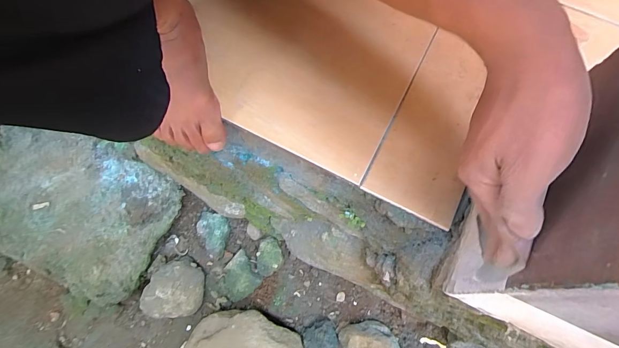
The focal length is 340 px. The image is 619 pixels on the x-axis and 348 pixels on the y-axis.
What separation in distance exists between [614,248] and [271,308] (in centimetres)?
68.5

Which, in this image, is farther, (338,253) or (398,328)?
(398,328)

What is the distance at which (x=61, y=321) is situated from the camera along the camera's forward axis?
2.487ft

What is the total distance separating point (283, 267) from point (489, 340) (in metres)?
0.440

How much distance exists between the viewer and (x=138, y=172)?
76.8cm

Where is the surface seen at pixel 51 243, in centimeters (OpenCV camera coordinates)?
(-55.5, 14.9, 72.2)

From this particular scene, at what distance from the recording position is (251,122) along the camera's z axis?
16.51 inches

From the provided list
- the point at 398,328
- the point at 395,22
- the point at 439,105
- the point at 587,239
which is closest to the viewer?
the point at 587,239

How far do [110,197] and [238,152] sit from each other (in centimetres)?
43.4

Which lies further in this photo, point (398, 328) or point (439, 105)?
point (398, 328)

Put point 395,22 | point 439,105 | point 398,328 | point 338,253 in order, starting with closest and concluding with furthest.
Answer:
point 439,105
point 395,22
point 338,253
point 398,328

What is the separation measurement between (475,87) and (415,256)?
234 mm

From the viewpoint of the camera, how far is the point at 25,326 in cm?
75.7

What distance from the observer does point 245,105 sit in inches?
16.85

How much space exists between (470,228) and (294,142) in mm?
220

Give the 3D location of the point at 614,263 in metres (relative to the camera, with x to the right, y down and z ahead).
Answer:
(0.146, 0.043, 0.161)

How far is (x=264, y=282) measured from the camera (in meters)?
0.758

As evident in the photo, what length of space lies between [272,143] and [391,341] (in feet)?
1.613

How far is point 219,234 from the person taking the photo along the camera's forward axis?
2.539ft

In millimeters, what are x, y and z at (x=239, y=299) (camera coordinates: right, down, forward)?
(-157, 281, 756)

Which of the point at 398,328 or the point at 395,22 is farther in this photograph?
the point at 398,328

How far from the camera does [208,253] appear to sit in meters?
0.787

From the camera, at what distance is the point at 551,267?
0.669 feet
